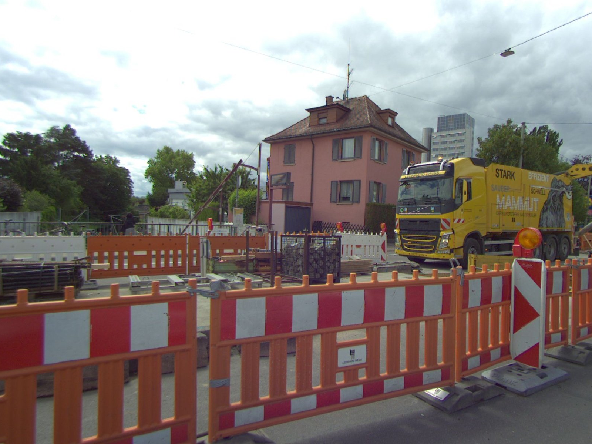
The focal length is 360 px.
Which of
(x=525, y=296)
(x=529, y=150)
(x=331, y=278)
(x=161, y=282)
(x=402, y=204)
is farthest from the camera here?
(x=529, y=150)

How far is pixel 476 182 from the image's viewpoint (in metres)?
12.7

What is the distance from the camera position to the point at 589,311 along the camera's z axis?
15.6 ft

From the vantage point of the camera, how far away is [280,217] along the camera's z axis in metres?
23.3

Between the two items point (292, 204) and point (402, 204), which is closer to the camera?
point (402, 204)

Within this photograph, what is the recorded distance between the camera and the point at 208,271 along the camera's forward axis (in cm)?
727

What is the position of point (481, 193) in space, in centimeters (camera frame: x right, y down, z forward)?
(658, -96, 1293)

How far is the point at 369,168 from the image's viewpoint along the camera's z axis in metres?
24.7

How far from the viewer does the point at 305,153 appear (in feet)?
89.9

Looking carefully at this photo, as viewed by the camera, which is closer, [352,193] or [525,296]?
[525,296]

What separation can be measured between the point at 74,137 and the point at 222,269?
88070 mm

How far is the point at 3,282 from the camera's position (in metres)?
5.24

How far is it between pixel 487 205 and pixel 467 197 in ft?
4.48

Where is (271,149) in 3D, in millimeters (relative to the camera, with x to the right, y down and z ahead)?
(-1990, -5668, 29696)

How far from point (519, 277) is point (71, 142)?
88.1 meters

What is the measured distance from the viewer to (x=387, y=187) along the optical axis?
1059 inches

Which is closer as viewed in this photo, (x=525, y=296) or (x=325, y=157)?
(x=525, y=296)

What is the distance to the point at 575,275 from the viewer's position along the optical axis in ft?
14.8

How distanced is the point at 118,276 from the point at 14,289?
11.0 feet

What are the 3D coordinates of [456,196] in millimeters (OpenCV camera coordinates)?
(5721, -877, 12972)

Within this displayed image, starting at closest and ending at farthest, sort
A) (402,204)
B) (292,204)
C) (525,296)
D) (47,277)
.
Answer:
1. (525,296)
2. (47,277)
3. (402,204)
4. (292,204)

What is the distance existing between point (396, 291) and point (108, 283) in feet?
19.6

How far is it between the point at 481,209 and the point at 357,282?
7892mm
